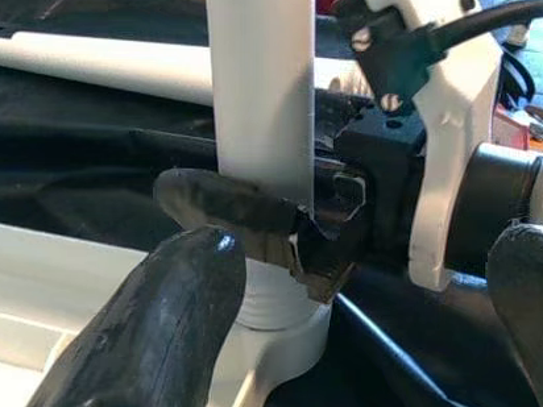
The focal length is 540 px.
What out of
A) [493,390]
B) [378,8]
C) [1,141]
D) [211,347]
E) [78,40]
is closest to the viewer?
[211,347]

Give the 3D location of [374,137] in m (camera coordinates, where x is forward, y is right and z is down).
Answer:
(0.188, 0.037, -0.023)

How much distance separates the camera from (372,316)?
10.88 inches

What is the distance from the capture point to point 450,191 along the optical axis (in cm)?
17.6

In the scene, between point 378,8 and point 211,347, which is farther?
point 378,8

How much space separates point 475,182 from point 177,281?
0.131m

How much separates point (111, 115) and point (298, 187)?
10.65 inches

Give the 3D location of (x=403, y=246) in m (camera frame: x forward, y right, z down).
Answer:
(0.196, 0.049, 0.016)

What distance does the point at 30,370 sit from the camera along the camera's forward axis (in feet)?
0.834

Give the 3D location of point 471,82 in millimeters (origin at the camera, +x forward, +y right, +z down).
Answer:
(160, 62, -37)

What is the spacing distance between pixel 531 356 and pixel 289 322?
0.153 meters

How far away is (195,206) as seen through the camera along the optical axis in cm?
20.9

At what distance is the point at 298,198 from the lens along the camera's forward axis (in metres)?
0.206

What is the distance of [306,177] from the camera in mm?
204

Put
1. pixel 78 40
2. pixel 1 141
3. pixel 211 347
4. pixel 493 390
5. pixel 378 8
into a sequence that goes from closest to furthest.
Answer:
pixel 211 347 < pixel 378 8 < pixel 493 390 < pixel 1 141 < pixel 78 40

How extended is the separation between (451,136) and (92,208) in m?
0.250

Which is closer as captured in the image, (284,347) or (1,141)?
(284,347)

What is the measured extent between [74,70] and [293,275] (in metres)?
0.353

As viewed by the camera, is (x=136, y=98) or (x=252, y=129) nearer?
(x=252, y=129)

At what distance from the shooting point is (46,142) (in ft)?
1.225

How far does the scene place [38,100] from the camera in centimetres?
45.6

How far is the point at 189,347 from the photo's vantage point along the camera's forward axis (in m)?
0.074

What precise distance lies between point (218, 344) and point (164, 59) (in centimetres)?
38.3
